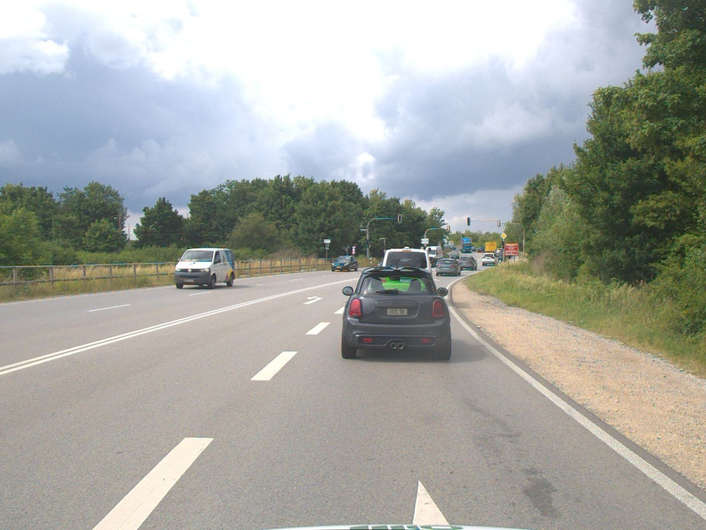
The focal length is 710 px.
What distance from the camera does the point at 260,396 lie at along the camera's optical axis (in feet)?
26.5

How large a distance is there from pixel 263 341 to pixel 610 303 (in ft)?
42.5

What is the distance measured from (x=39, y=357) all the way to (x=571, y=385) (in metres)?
7.99

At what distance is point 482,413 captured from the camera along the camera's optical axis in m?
7.17

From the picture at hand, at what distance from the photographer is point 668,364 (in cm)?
1242

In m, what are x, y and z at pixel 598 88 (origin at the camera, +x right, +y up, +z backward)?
(4.47, 3.05, -12.83)

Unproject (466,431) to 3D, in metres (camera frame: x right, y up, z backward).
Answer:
(1.04, -1.45, -6.50)

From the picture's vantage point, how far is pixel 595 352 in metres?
13.6

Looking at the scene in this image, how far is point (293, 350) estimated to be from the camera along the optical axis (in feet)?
39.9

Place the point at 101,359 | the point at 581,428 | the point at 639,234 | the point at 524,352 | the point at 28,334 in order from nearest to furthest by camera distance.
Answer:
1. the point at 581,428
2. the point at 101,359
3. the point at 524,352
4. the point at 28,334
5. the point at 639,234

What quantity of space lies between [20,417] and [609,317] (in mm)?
16775

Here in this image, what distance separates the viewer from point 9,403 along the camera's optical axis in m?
7.57

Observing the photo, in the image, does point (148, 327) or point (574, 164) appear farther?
point (574, 164)

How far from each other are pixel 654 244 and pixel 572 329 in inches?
462

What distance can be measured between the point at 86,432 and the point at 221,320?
40.2 ft

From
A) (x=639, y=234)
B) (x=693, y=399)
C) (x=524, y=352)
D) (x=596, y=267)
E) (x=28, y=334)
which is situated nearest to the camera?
(x=693, y=399)

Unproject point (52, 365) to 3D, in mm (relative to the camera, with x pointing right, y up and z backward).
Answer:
(-4341, -1380, -10391)

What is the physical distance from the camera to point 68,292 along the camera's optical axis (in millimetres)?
30223

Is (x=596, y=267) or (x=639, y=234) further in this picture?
(x=596, y=267)

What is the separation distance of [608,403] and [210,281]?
96.6 ft

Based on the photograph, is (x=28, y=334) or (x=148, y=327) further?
(x=148, y=327)

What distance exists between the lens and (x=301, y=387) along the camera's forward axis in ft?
28.7

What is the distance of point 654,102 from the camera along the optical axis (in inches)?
469
